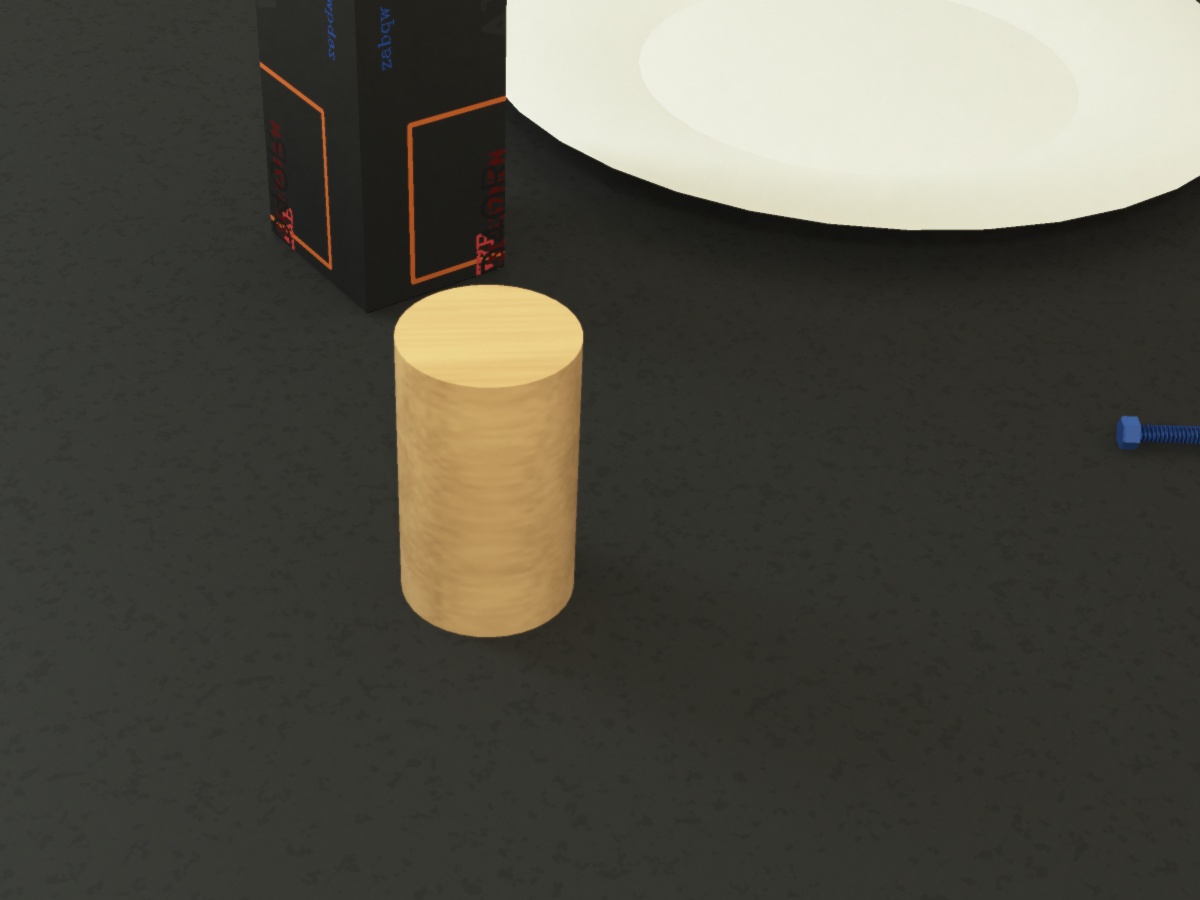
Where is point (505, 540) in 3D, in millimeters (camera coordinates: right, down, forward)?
(-17, 16, 355)

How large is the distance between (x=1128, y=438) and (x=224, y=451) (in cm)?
19.3

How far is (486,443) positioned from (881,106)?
247 mm

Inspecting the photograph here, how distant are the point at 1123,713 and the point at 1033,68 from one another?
268 millimetres

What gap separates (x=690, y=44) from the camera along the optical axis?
575 mm

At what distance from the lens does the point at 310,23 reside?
1.413 ft

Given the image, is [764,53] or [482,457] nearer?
[482,457]

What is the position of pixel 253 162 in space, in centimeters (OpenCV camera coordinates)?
(-9.1, -7.6, 51.5)

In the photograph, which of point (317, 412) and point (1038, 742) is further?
point (317, 412)

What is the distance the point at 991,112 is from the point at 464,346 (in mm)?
253

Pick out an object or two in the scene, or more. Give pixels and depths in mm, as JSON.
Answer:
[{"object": "cylinder", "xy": [488, 457], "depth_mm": 344}]

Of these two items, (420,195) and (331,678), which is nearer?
(331,678)

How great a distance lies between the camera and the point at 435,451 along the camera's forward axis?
346 millimetres

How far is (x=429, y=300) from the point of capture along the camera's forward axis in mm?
357

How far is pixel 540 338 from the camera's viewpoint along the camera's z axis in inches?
13.69

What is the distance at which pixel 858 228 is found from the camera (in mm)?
499

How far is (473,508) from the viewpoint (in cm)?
35.0

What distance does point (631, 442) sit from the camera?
1.379 ft
